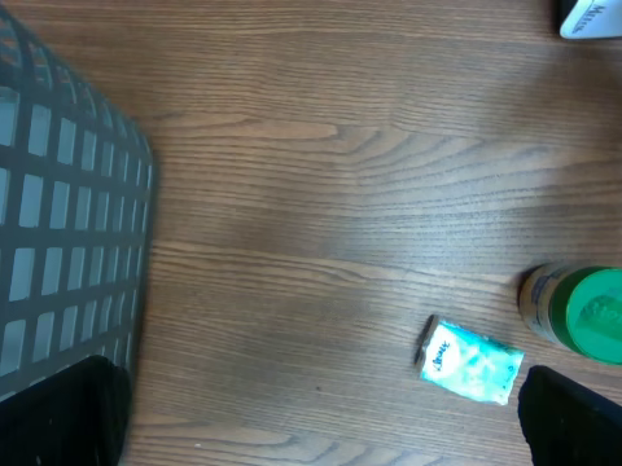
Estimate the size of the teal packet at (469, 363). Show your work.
True span ≈ 7.8 cm
Opposite edges: (421, 344), (513, 382)
Apparent span = √((513 − 421)² + (382 − 344)²) = 100 px
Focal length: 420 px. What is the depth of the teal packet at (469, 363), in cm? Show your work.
Depth = focal length × true span ÷ apparent span = 420 × 7.8 ÷ 100 = 32.8 cm
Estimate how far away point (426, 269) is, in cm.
37.5
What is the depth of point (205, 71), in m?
0.397
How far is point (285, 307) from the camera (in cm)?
38.5
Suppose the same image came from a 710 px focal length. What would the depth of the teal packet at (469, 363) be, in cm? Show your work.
Depth = focal length × true span ÷ apparent span = 710 × 7.8 ÷ 100 = 55.4 cm
